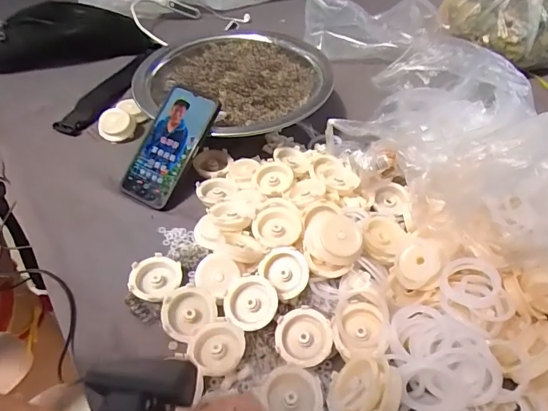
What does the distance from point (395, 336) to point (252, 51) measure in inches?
20.54

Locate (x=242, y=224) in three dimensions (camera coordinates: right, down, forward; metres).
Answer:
(-0.036, 0.022, 0.473)

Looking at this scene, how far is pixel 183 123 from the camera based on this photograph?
21.64 inches

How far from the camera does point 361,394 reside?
0.345 m

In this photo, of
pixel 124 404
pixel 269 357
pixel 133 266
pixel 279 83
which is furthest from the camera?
pixel 279 83

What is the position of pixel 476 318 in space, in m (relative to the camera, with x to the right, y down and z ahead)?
(0.186, 0.104, 0.388)

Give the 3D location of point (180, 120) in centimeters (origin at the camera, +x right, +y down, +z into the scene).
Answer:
(-12.3, -11.1, 55.3)

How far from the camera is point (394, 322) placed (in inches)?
15.35

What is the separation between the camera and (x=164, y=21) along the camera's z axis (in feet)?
3.209

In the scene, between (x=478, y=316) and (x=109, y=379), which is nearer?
(x=109, y=379)

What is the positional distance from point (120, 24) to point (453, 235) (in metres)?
0.756

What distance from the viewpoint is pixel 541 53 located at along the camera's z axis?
2.797 ft

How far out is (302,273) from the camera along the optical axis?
0.445 metres

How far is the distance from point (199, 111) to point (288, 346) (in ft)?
1.029

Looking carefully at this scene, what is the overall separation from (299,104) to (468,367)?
0.407 metres

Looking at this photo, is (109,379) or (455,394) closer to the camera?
(109,379)

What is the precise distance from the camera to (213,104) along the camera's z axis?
0.539m

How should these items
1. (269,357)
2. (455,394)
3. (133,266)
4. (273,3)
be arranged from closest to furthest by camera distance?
(455,394) < (269,357) < (133,266) < (273,3)

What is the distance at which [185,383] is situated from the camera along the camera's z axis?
0.896 ft

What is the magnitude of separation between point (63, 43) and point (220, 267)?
2.151 ft

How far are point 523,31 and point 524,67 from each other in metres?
0.075

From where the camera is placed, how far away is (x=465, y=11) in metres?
0.866
